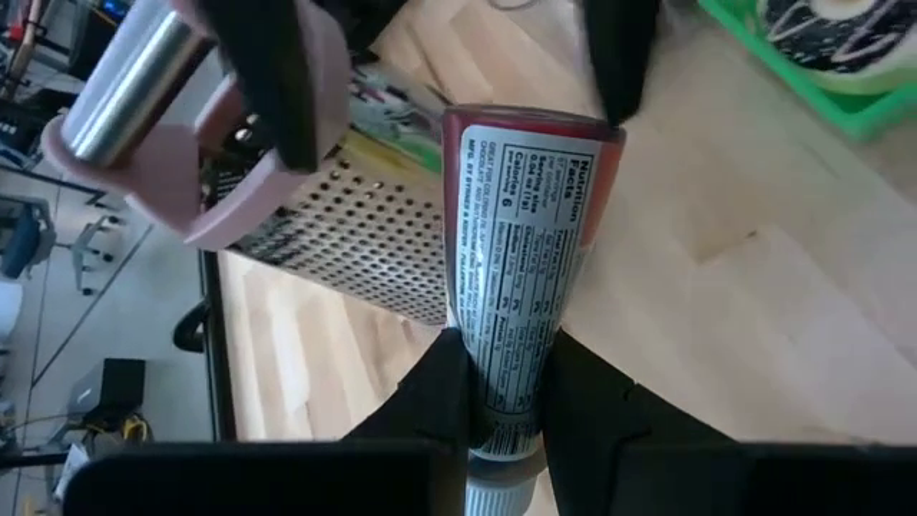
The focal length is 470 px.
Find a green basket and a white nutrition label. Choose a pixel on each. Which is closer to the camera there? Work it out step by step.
Green basket: pixel (861, 113), depth: about 18.8 cm
White nutrition label: pixel (526, 169), depth: about 7.4 cm
Comparison: 7.4 < 18.8
Closer: white nutrition label
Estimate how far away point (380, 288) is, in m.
0.277
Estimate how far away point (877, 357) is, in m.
0.210
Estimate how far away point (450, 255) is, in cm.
8.7
